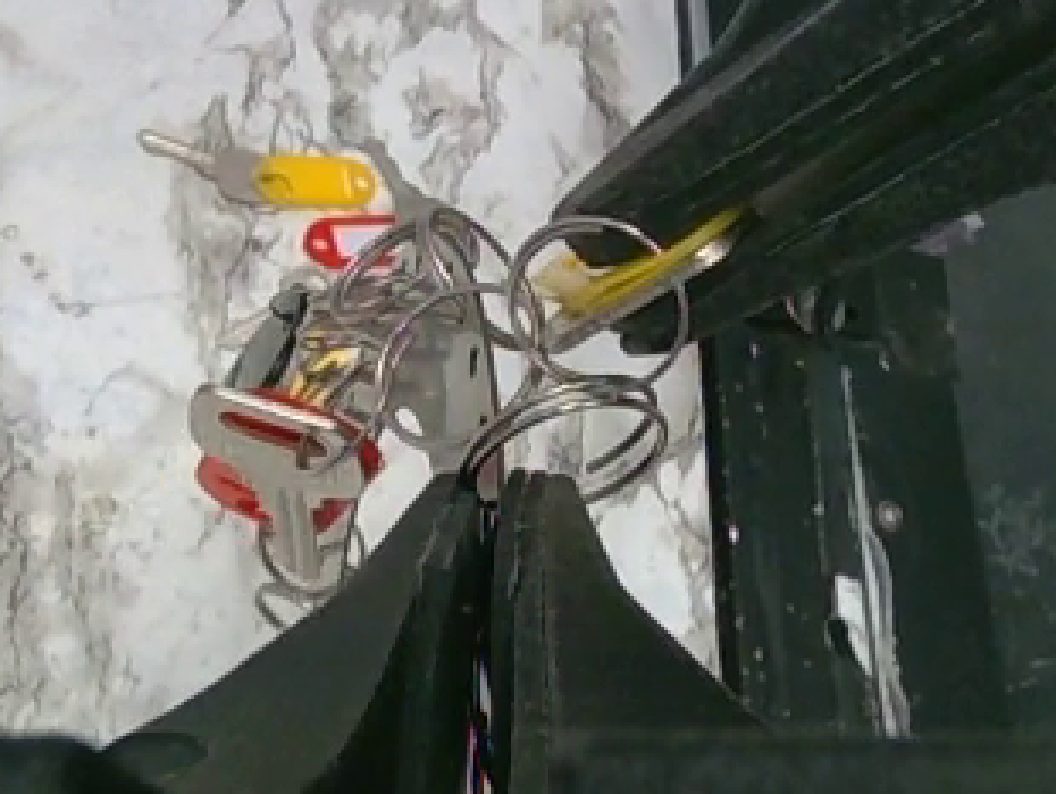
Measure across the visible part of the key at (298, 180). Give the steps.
True span ≈ 7.3 cm
Edge pixels: (184, 165), (373, 191)
Span in the image = √((373 - 184)² + (191 - 165)²) = 191 px
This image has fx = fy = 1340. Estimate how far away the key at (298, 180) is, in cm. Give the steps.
Distance = focal length · true span / span in the image = 1340 · 7.3 / 191 = 51.2 cm
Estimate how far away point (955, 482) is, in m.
0.59
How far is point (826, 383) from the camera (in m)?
0.58
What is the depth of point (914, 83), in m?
0.12
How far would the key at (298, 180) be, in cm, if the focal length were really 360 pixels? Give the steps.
Distance = focal length · true span / span in the image = 360 · 7.3 / 191 = 13.8 cm
